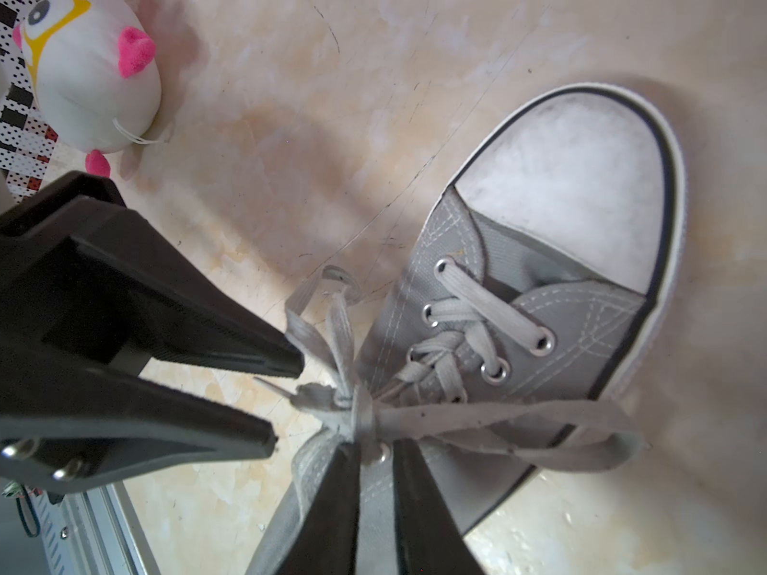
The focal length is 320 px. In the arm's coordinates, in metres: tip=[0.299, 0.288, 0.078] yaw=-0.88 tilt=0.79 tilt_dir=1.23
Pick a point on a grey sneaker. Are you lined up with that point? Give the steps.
Grey sneaker: at (514, 328)
Spot straight below the gripper: (375, 465)
Error right in the image ≈ 0.040 m
Error up in the image ≈ 0.039 m
Image right, in the arm's axes = (cos(yaw), sin(yaw)) = (cos(-0.88), sin(-0.88)) = (0.637, -0.771)
Image up, in the arm's axes = (-sin(yaw), cos(yaw)) = (0.771, 0.637)
Move = error right × image right + error up × image up = 0.040 × (0.637, -0.771) + 0.039 × (0.771, 0.637) = (0.056, -0.006) m
New position = tip + move = (0.299, 0.288) + (0.056, -0.006) = (0.355, 0.282) m
Length of the move = √(0.056² + (-0.006)²) = 0.056 m
Lined up (within 0.02 m)? 0.056 ≥ 0.02, so no
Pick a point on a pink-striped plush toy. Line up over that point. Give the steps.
Pink-striped plush toy: at (86, 44)
Spot straight below the gripper: (375, 465)
Error right in the image ≈ -0.247 m
Error up in the image ≈ 0.246 m
Image right, in the arm's axes = (cos(yaw), sin(yaw)) = (cos(-0.88), sin(-0.88)) = (0.637, -0.771)
Image up, in the arm's axes = (-sin(yaw), cos(yaw)) = (0.771, 0.637)
Move = error right × image right + error up × image up = -0.247 × (0.637, -0.771) + 0.246 × (0.771, 0.637) = (0.032, 0.347) m
New position = tip + move = (0.299, 0.288) + (0.032, 0.347) = (0.331, 0.635) m
Length of the move = √(0.032² + 0.347²) = 0.348 m
Lined up before moving (within 0.02 m)? 0.348 ≥ 0.02, so no
